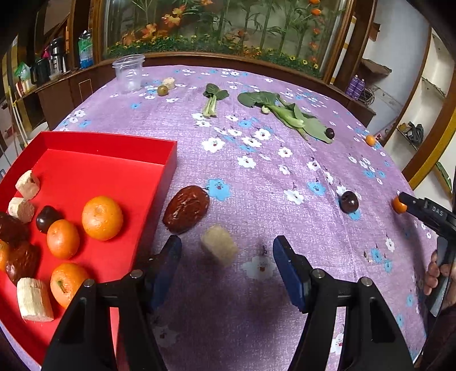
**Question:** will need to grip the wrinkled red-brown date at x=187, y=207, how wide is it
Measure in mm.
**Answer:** 28 mm

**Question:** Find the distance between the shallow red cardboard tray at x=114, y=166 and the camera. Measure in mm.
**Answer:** 166 mm

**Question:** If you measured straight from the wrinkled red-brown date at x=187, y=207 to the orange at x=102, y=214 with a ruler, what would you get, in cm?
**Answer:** 6.8 cm

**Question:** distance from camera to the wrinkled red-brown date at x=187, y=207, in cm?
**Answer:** 13.4 cm

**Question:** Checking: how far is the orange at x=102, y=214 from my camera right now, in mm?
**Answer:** 104 mm

